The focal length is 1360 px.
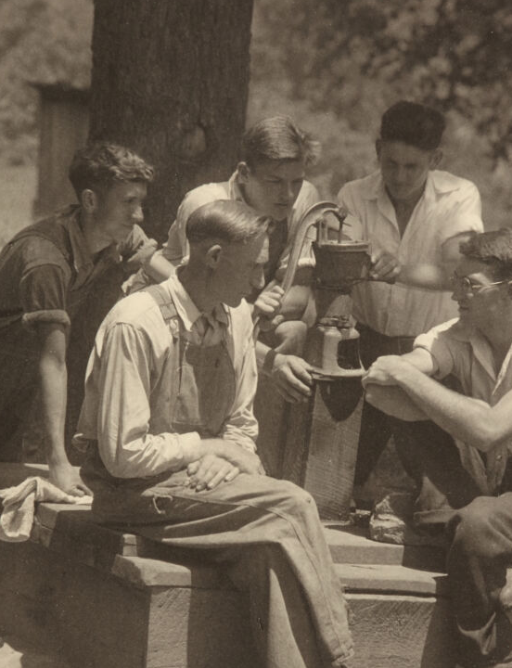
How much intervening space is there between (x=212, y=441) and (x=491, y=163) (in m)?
4.76

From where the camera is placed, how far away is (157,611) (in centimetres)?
444

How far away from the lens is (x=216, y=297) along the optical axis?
4.53m

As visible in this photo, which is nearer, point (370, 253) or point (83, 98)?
point (370, 253)

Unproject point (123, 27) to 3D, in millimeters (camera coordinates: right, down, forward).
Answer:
(-608, -1411, 6272)

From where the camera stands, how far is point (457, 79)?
8.82 m

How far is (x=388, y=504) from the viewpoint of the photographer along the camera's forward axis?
16.2 feet

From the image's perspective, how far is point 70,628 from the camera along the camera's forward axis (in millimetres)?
4835

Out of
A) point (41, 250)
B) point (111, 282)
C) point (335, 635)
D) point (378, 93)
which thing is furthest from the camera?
point (378, 93)

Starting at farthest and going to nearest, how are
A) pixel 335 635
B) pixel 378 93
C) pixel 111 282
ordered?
pixel 378 93, pixel 111 282, pixel 335 635

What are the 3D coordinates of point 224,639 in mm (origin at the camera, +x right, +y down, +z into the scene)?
(-105, 1029, 4559)

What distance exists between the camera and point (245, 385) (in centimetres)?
479

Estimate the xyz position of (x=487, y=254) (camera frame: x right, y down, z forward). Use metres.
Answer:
(0.81, -0.28, 4.76)

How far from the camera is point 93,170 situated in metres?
5.27

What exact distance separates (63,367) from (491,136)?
4.58 meters

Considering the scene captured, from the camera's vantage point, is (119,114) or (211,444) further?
(119,114)

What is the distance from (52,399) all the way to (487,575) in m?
1.67

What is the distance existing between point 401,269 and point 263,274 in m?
0.57

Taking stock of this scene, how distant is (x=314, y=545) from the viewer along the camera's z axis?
432 cm

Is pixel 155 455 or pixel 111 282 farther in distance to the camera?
pixel 111 282

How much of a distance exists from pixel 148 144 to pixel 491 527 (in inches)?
103

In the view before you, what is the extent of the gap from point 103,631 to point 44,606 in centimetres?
39

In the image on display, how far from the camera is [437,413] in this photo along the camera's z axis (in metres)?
4.70
